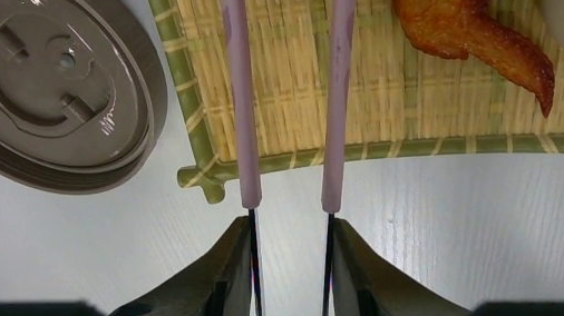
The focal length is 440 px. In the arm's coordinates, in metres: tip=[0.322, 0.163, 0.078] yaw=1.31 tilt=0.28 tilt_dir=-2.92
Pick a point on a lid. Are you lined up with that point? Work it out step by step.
Lid: at (51, 88)
Spot straight below the gripper: (310, 138)
Offset right in the picture ≈ -0.124 m
Offset up in the picture ≈ 0.016 m
Picture right, in the arm's axes = (cos(yaw), sin(yaw)) = (cos(1.31), sin(1.31)) = (0.258, 0.966)
Picture up, in the arm's axes = (-sin(yaw), cos(yaw)) = (-0.966, 0.258)
Move = offset right · picture right + offset up · picture up = -0.124 · (0.258, 0.966) + 0.016 · (-0.966, 0.258) = (-0.047, -0.116) m
New position = tip + move = (0.322, 0.163) + (-0.047, -0.116) = (0.275, 0.047) m
Distance to move = √((-0.047)² + (-0.116)²) = 0.125 m
Lined up (within 0.02 m)? 0.125 ≥ 0.02, so no
